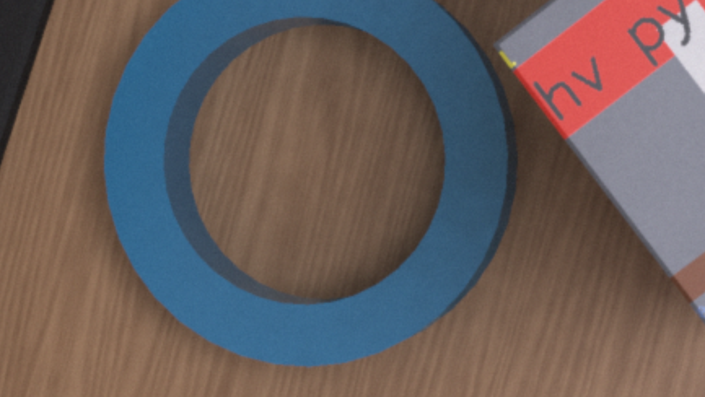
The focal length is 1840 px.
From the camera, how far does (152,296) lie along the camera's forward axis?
521mm

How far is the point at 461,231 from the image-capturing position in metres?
0.479

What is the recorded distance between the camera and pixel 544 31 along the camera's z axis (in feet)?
0.995

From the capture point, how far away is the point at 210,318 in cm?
49.3

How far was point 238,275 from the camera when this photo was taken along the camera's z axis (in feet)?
1.662

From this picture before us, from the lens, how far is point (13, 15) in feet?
1.699

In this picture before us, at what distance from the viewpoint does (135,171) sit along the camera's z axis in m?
0.497
